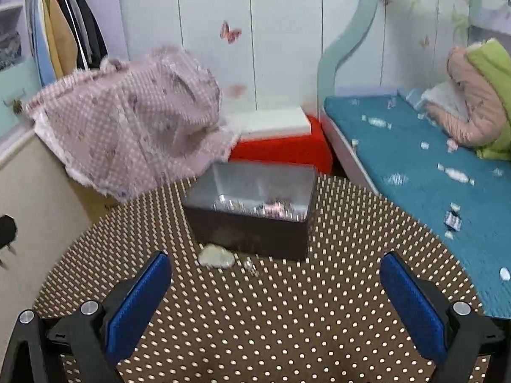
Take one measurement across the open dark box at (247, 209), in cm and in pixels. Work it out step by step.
Physical size ~ 11.6 cm
Endpoints: (244, 252), (252, 162)
Apparent size = sqrt((252 - 244)**2 + (252 - 162)**2) = 90 px
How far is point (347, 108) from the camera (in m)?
1.376
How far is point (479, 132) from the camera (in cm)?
89.5
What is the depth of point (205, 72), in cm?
114.6
